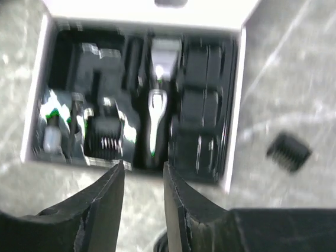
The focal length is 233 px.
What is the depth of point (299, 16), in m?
0.343
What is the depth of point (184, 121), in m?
0.299
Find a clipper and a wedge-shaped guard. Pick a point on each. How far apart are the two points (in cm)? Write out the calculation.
Clipper: at (158, 112), depth ≈ 30.5 cm
Wedge-shaped guard: at (288, 152), depth ≈ 32.3 cm
Difference in the image plane ≈ 19.0 cm
Depth difference = 32.3 - 30.5 = 1.8 cm
Straight-line distance = sqrt(difference in the image plane^2 + depth difference^2) = sqrt(19.0^2 + 1.8^2) = 19.1 cm
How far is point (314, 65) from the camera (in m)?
0.336
